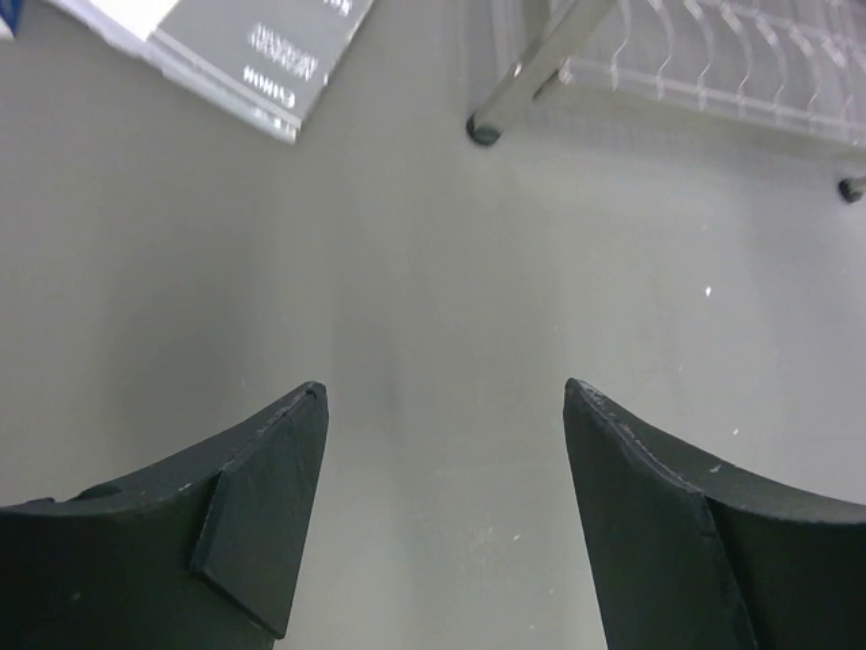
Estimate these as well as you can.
Which image direction, right or left, takes a centred tool toward the rack leg at <575, 20>? Answer in JSON. -> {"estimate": "right"}
Suppose the dish rack at <767, 73> gets bumped rightward in the photo. Does that move it toward the centre? Answer in JSON. -> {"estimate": "no"}
